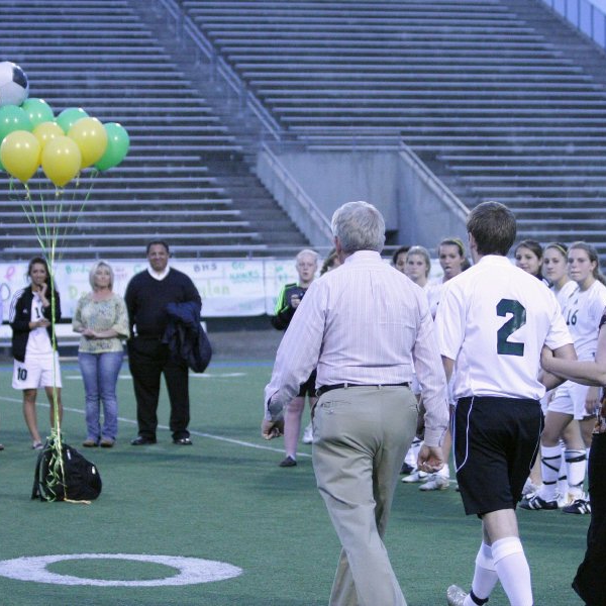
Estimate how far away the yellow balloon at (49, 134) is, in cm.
1146.9
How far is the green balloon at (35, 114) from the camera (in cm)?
1161.7
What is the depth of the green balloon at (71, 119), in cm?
1186.7
